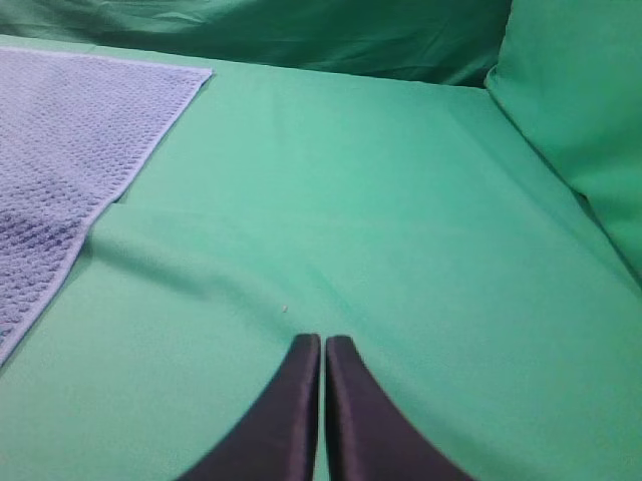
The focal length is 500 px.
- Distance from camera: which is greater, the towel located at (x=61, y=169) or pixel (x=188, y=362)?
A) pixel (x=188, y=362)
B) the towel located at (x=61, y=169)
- B
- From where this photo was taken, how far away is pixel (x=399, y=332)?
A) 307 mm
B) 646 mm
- A
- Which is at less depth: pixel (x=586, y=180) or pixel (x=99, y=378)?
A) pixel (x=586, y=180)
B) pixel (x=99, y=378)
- B
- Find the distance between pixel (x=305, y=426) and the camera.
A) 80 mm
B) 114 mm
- A
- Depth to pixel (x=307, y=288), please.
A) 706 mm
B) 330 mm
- B
